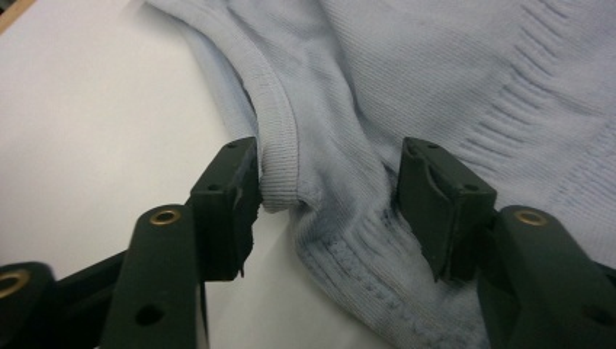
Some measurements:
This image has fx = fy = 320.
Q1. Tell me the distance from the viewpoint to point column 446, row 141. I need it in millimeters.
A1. 105 millimeters

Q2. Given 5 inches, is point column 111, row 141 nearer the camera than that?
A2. no

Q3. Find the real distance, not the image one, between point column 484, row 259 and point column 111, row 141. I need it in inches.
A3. 6.9 inches

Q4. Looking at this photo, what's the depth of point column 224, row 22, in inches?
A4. 6.4 inches

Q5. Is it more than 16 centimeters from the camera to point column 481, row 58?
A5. no

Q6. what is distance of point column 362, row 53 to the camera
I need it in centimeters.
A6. 11.7 centimeters

